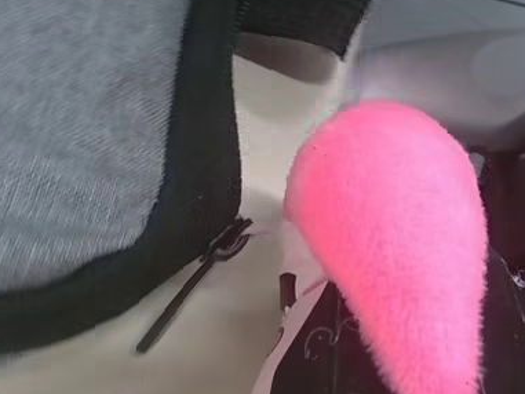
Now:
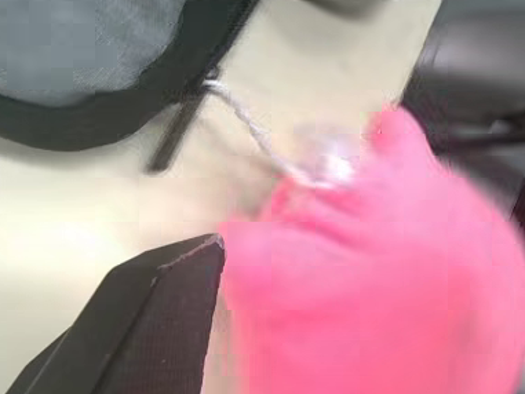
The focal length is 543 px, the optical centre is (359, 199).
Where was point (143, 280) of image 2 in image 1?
on the gripper
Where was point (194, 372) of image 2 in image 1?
on the gripper
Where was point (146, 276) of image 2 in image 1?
on the gripper
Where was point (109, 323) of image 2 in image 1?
on the gripper
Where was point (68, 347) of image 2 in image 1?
on the gripper
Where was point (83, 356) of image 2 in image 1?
on the gripper
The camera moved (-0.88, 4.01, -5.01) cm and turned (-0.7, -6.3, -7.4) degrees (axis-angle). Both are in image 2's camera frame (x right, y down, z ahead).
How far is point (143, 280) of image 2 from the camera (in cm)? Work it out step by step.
Same point in image 1: it moves with the camera, so can't triangulate
Depth: about 7.3 cm
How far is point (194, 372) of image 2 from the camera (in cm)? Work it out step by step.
Same point in image 1: it moves with the camera, so can't triangulate
Depth: about 8.6 cm
